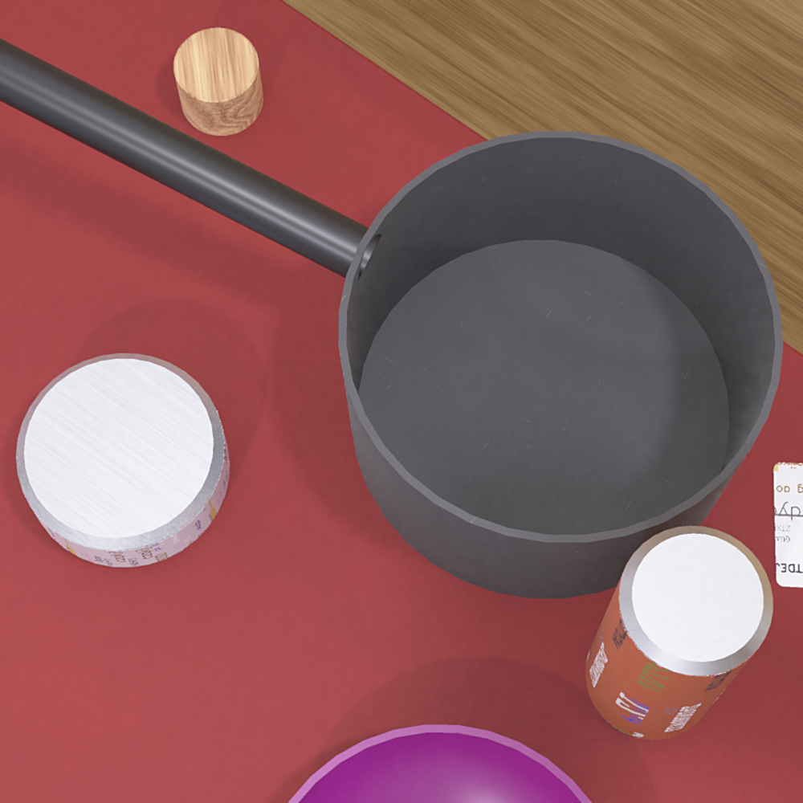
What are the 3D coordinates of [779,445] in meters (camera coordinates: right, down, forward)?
(0.161, 0.019, 0.809)

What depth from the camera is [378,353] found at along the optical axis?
81.9cm

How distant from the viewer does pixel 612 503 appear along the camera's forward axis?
31.33 inches

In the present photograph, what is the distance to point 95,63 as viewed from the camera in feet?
2.860

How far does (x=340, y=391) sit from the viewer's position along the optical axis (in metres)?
0.817

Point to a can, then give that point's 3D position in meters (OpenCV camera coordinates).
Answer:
[677,631], at (0.094, 0.078, 0.645)

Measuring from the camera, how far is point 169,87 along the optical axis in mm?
867

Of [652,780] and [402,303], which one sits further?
[402,303]

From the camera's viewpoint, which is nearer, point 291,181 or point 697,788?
point 697,788

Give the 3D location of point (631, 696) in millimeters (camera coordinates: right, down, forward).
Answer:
(86, 110, 704)

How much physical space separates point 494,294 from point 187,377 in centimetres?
14.1

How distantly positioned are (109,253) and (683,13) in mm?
360

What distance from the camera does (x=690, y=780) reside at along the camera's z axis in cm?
76.1

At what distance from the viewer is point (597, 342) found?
0.821 meters

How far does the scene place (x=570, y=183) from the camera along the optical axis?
0.787 metres

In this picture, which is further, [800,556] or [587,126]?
[587,126]

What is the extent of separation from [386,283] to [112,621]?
0.181 meters

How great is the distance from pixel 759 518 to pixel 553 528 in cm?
8.7
